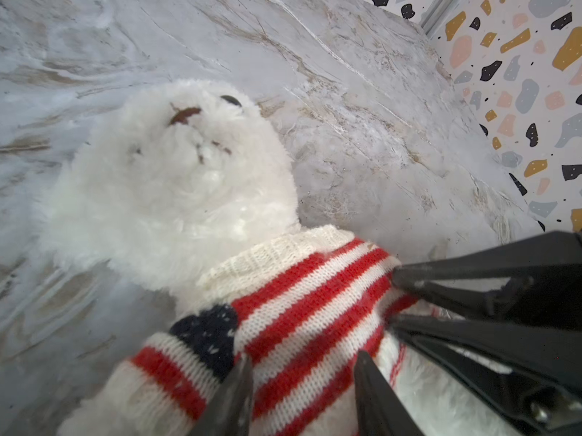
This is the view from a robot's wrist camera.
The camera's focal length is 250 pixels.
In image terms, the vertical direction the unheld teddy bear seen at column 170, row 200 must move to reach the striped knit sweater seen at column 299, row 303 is down.
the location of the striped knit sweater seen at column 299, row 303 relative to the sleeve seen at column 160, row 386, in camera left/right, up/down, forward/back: 49 millimeters right, 21 millimeters up and 22 millimeters forward
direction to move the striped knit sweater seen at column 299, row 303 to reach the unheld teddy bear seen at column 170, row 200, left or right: left
